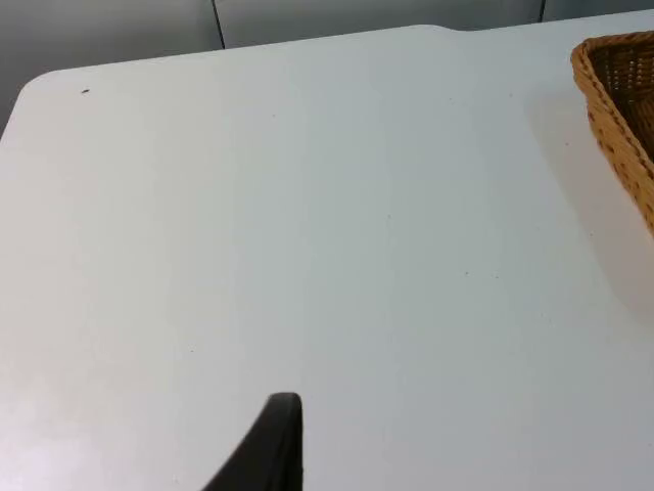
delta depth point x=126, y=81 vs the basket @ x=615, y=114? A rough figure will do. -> Estimated 20 cm.
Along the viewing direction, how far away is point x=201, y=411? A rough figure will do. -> It's 43 cm away.
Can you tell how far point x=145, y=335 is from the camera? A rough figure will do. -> Approximately 48 cm.
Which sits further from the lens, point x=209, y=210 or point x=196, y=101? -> Point x=196, y=101 is more distant.
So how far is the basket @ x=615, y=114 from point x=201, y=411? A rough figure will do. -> Just about 40 cm.
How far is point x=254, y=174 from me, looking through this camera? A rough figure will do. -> The depth is 59 cm.
